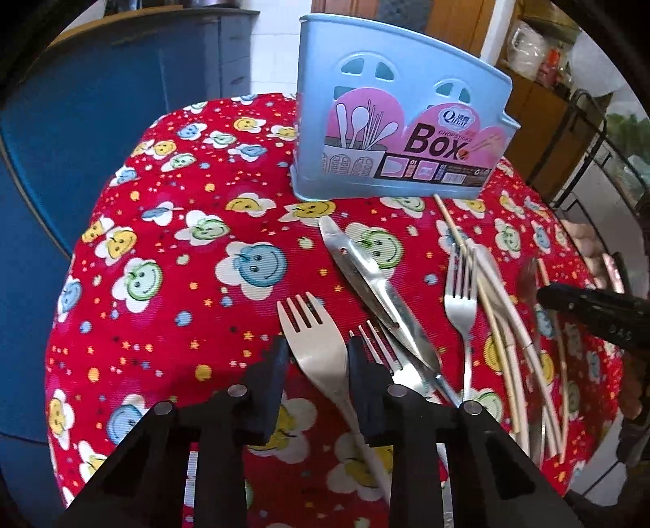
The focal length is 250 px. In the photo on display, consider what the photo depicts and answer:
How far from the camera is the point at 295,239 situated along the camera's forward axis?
0.148 metres

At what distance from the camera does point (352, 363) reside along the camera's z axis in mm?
101

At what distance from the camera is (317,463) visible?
3.66 inches

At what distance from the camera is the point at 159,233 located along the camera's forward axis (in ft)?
0.498

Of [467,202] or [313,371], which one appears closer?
[313,371]

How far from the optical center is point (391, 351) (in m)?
0.128

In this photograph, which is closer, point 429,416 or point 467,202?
point 429,416

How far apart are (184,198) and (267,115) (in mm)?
180

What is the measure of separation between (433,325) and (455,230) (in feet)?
0.262

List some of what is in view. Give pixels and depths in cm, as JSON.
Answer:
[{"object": "smaller fork", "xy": [378, 345], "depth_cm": 12.8}, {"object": "large steel fork", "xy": [315, 345], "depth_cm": 11.9}, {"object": "table knife", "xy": [378, 284], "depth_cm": 14.2}]

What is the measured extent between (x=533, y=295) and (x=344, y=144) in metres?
0.186

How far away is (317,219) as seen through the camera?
159 millimetres

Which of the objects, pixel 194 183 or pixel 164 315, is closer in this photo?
pixel 164 315

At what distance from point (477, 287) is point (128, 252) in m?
0.245

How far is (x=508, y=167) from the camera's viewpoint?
29.4cm

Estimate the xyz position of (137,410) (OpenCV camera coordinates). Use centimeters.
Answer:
(-9.3, 6.8, 9.0)

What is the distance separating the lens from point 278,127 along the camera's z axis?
256 mm

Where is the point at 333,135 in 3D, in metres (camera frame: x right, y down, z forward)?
(0.009, -0.092, 0.142)
